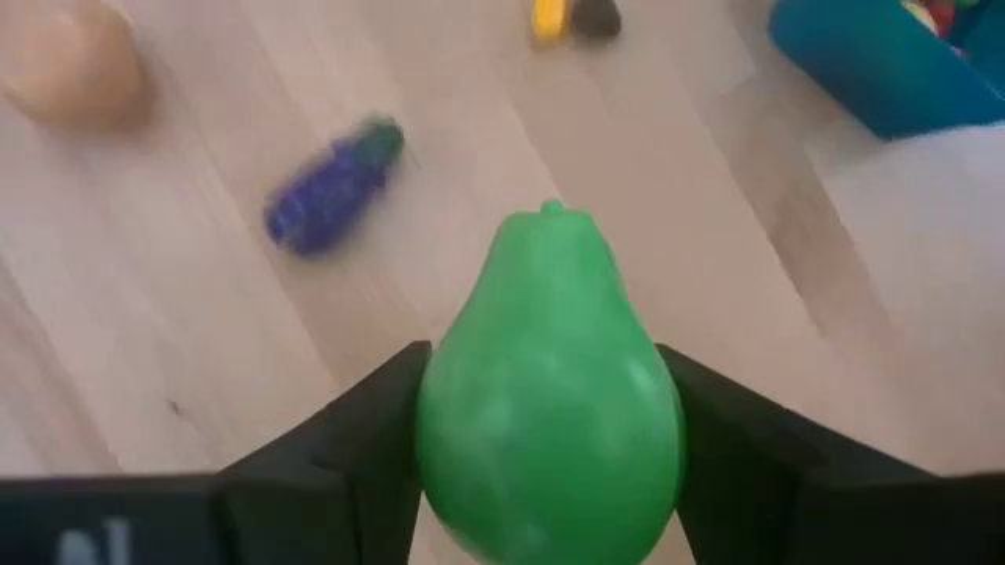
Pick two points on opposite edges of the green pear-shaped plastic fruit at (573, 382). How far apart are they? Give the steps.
Real size ≈ 4.0 cm
Endpoints: (423, 382), (671, 382)
Apparent size = 671 − 423 = 248 px
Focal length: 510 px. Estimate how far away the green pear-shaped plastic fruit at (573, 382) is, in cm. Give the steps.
Depth = focal length × real size / apparent size = 510 × 4.0 / 248 = 8.2 cm
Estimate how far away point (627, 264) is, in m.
0.275
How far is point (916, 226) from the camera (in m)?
0.303
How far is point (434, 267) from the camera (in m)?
0.261
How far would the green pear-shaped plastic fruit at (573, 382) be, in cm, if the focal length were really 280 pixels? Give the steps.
Depth = focal length × real size / apparent size = 280 × 4.0 / 248 = 4.5 cm
